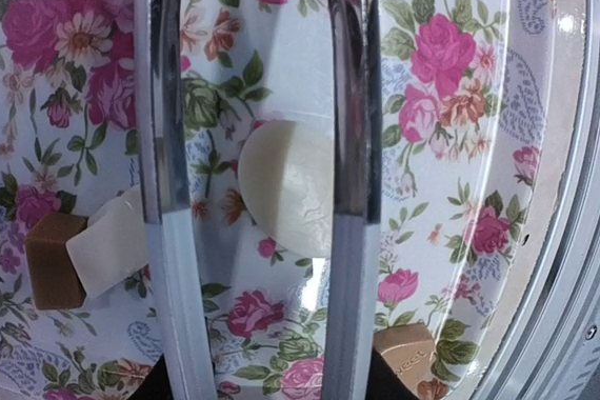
### Going left to right through the image, is the tan chocolate seen at x=406, y=347 the first of the cream-white oval chocolate seen at x=285, y=167 and the tan chocolate seen at x=406, y=347 you would count?
No

### After mirroring the image top-to-bottom, which would appear higher, the tan chocolate seen at x=406, y=347 or the cream-white oval chocolate seen at x=285, y=167?
The tan chocolate

### If the frame were rotated by one half-turn, where would the cream-white oval chocolate seen at x=285, y=167 sit relative to the tan chocolate seen at x=406, y=347, left or right?
Right

### Suppose you tipped the photo onto its side so its top edge faced right. Which of the tan chocolate seen at x=406, y=347 or the cream-white oval chocolate seen at x=285, y=167 would sit nearer the right edge?
The cream-white oval chocolate

